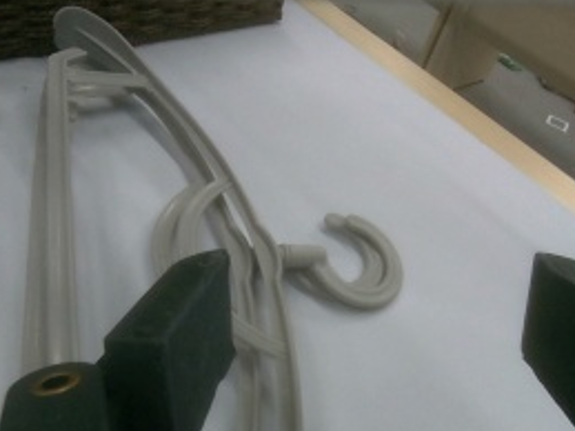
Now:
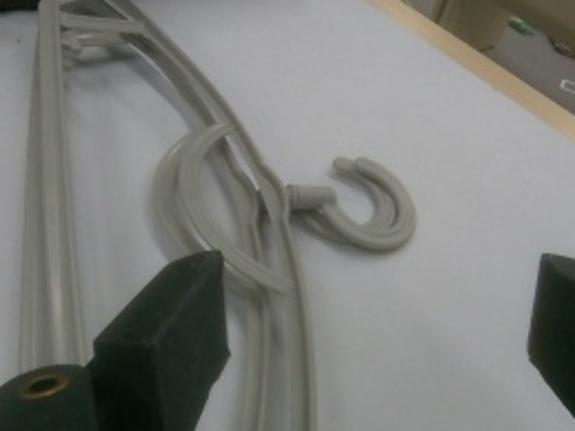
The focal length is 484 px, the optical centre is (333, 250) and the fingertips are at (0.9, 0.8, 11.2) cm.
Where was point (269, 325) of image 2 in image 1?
[259, 385]
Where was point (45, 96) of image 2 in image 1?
[51, 148]
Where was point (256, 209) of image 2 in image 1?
[250, 267]
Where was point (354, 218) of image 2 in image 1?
[343, 276]
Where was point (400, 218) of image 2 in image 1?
[388, 276]
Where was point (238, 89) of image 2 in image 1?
[236, 143]
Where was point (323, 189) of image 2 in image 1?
[314, 248]
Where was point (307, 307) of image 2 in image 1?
[296, 368]
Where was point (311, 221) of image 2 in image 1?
[303, 279]
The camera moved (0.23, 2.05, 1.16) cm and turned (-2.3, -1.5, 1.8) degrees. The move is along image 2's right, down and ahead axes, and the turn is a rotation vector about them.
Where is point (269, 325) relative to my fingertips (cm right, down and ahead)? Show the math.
Same point in image 1: (259, 385)
Lens distortion: small
With the camera's turn undone = (259, 385) rotated by (2.3, 1.5, -1.8) degrees = (277, 366)
Shift in y = 366 - 325 = 41 px
Pixels from centre = 366 - 250 = 116 px
Depth = (focal length · move down - pixels from centre · move ahead) / shift = (484 · 2.05 - 116 · 1.16) / 41 = (992.2 - 134.56) / 41 = 857.64 / 41 = 20.9 cm
Right of the camera = (x - centre x) · depth / focal length = (269 - 333) · 20.9 / 484 = -2.8 cm
Down from the camera = (y - centre y) · depth / focal length = (325 - 250) · 20.9 / 484 = 3.2 cm
From the fingertips = (right, down, depth) - fingertips = (-2.8, 3.2, 20.9) - (0.9, 0.8, 11.2) = (-3.7, 2.4, 9.7) cm
Between the fingers? no
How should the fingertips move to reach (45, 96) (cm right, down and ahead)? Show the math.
Same point in image 1: (51, 148)
Lens distortion: small
With the camera's turn undone = (51, 148) rotated by (2.3, 1.5, -1.8) degrees = (62, 138)
Shift in y = 138 - 96 = 42 px
Pixels from centre = 138 - 250 = -112 px
Depth = (focal length · move down - pixels from centre · move ahead) / shift = (484 · 2.05 - (-112) · 1.16) / 42 = (992.2 - (-129.92)) / 42 = 1122.12 / 42 = 26.7 cm
Right of the camera ≈ -16.1 cm
Down from the camera ≈ -8.6 cm
From the fingertips = (right, down, depth) - fingertips = (-16.1, -8.6, 26.7) - (0.9, 0.8, 11.2) = (-17.0, -9.4, 15.5) cm
Between the fingers? no
